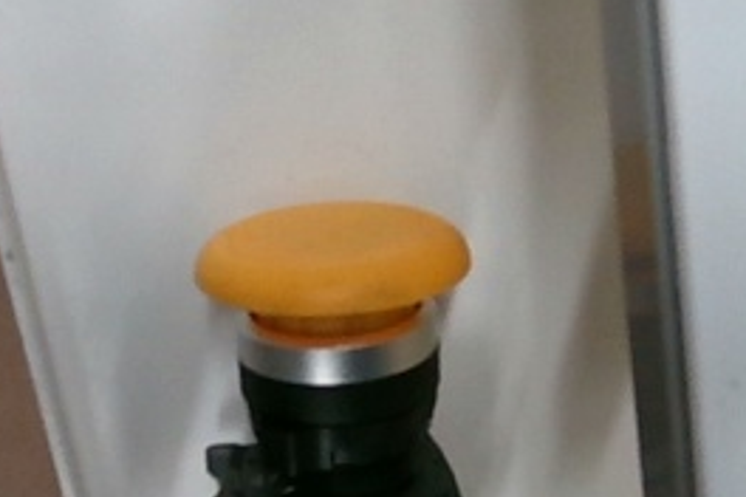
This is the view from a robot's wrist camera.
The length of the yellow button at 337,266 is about 3.5 cm.
